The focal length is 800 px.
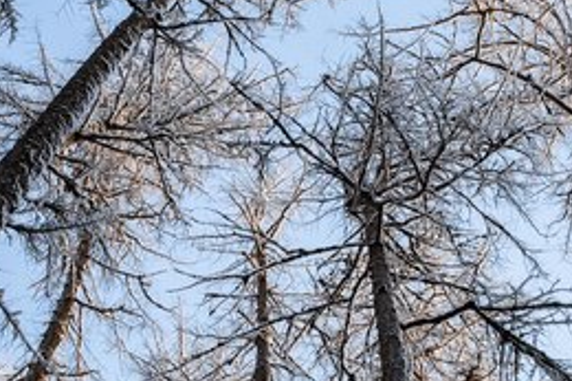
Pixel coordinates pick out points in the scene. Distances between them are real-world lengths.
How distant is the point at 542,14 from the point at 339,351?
432cm

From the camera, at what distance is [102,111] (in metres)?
8.15

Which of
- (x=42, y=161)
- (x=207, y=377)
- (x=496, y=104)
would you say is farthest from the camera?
(x=207, y=377)

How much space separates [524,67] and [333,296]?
11.9ft

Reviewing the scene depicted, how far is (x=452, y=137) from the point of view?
569 cm

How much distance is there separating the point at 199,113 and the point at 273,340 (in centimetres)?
356

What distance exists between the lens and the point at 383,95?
5.96m

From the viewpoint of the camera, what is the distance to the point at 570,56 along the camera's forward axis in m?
8.06

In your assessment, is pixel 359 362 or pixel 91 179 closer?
pixel 359 362

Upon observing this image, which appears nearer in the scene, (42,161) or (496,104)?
(42,161)

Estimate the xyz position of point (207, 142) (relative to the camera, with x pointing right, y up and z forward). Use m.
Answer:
(-0.73, 0.47, 7.74)

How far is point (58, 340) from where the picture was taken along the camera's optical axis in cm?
1001

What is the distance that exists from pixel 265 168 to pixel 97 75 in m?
1.52

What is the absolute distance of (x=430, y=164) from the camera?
19.1 feet

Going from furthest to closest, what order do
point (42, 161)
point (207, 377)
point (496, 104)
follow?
point (207, 377) > point (496, 104) > point (42, 161)

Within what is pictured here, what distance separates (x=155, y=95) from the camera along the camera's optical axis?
8.06 metres

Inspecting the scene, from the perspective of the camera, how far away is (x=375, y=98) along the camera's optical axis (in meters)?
5.73

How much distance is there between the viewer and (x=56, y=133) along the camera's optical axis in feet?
18.0

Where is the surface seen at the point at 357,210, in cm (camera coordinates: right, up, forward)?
(60, -16, 658)

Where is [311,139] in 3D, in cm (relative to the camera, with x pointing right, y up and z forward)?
(20, 39, 606)

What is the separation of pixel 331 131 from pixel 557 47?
3582 millimetres

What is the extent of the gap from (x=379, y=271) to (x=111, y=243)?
3946mm

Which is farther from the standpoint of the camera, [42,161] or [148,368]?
[148,368]
